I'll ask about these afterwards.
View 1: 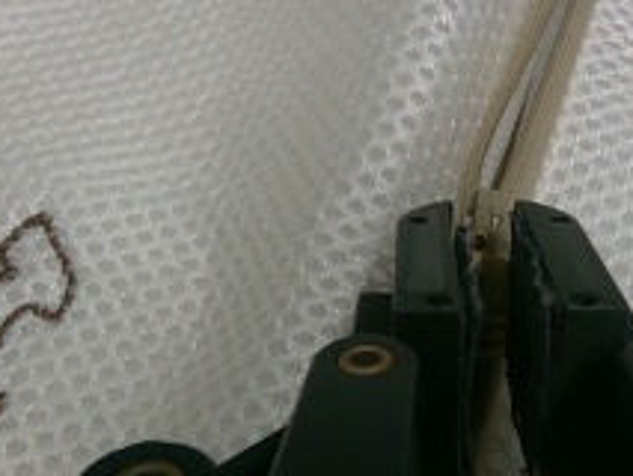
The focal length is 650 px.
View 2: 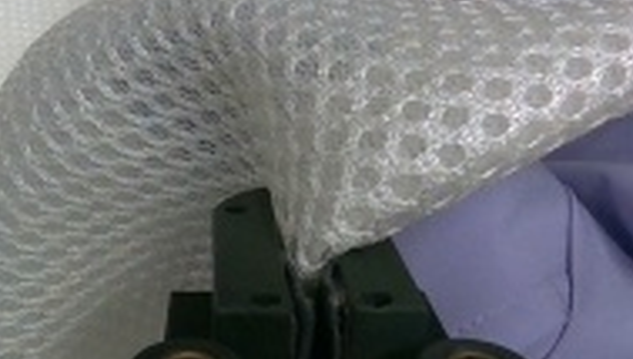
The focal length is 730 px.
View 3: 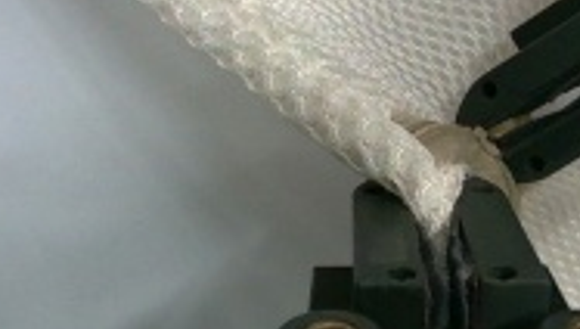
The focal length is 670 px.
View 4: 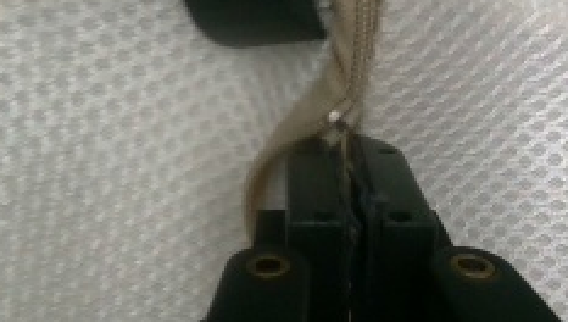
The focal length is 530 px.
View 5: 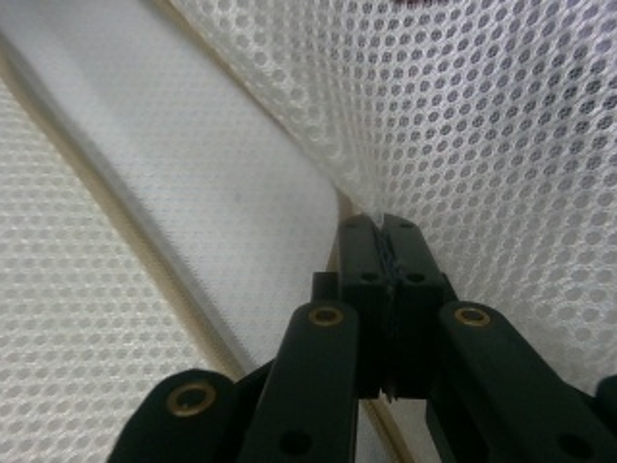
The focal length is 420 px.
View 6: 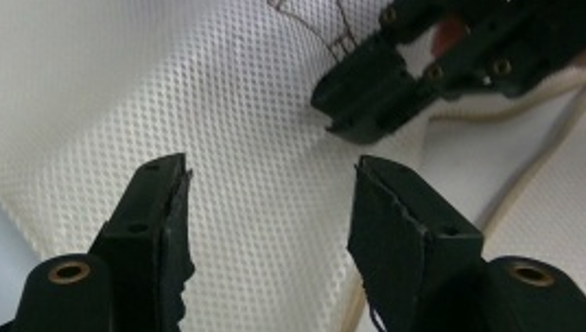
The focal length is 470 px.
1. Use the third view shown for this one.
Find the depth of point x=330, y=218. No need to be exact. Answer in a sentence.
The range from the camera to point x=330, y=218 is 154 mm.
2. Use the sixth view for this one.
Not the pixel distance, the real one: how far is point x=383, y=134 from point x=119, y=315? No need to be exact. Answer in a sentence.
Measured in 3D, the distance from point x=383, y=134 to point x=119, y=315 is 155 mm.
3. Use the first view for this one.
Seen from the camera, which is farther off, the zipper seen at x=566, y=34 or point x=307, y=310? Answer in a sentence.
Of the zipper seen at x=566, y=34 and point x=307, y=310, the one farther from the camera is the zipper seen at x=566, y=34.
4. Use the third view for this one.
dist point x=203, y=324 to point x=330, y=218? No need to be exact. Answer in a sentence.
As the crow flies, point x=203, y=324 to point x=330, y=218 is 39 mm.
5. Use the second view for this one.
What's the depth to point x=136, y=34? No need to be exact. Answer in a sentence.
The estimated depth of point x=136, y=34 from the camera is 111 mm.
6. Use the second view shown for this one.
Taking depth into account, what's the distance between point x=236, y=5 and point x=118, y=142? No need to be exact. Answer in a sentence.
As the crow flies, point x=236, y=5 to point x=118, y=142 is 30 mm.
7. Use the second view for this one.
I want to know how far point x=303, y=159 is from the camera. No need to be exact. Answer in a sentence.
From the look of it, point x=303, y=159 is 98 mm from the camera.
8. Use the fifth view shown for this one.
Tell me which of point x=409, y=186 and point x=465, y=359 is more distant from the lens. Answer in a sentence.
Given point x=409, y=186 and point x=465, y=359, the farther one from the lens is point x=409, y=186.
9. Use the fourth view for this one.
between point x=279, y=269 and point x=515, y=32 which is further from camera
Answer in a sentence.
Comparing how far point x=279, y=269 and point x=515, y=32 are from the camera, the farther is point x=515, y=32.
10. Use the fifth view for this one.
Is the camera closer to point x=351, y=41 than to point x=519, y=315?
no
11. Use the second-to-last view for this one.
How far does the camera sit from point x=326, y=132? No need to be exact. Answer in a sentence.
Measured from the camera, point x=326, y=132 is 120 mm away.
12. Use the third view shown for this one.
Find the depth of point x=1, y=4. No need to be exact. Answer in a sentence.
Measured from the camera, point x=1, y=4 is 162 mm away.
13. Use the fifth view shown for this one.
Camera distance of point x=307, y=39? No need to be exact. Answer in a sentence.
In camera coordinates, point x=307, y=39 has a depth of 119 mm.
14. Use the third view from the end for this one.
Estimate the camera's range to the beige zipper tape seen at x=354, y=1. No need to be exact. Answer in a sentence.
Measured from the camera, the beige zipper tape seen at x=354, y=1 is 97 mm away.
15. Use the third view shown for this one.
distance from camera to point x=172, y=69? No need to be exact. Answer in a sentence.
In camera coordinates, point x=172, y=69 has a depth of 165 mm.
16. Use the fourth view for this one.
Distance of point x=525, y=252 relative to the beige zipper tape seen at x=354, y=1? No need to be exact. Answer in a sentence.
A straight line from the beige zipper tape seen at x=354, y=1 to point x=525, y=252 would be 67 mm long.
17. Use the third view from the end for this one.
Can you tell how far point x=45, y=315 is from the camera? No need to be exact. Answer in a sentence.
Point x=45, y=315 has a depth from the camera of 104 mm.
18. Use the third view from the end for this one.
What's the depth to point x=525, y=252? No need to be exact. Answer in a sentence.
The picture puts point x=525, y=252 at a depth of 117 mm.
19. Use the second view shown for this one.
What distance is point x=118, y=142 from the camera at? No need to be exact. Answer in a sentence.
The distance from the camera to point x=118, y=142 comes out to 116 mm.
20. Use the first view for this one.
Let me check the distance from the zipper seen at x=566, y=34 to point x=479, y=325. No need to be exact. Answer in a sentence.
The direct distance between the zipper seen at x=566, y=34 and point x=479, y=325 works out to 72 mm.
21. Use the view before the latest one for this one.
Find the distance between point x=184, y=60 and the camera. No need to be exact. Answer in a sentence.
Point x=184, y=60 has a depth from the camera of 163 mm.
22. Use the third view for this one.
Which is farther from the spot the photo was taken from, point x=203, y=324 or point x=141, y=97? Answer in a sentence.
Out of point x=203, y=324 and point x=141, y=97, the one further from the camera is point x=141, y=97.
